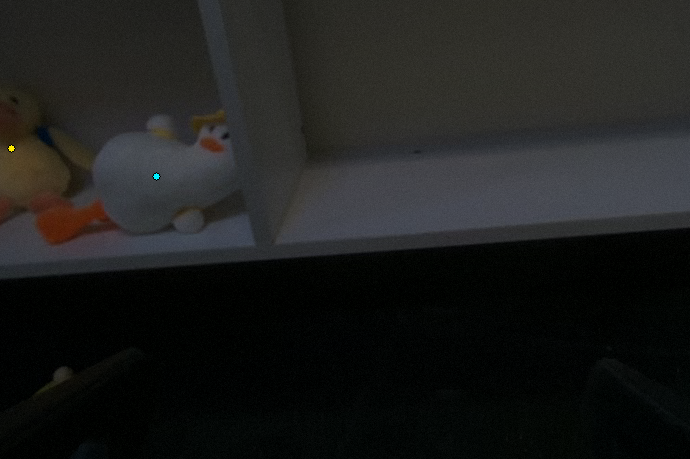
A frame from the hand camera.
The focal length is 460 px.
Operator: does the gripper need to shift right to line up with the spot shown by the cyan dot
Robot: Nope.
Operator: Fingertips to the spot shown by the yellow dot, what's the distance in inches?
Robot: 17.5
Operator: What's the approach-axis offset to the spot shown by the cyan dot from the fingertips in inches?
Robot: 9.0
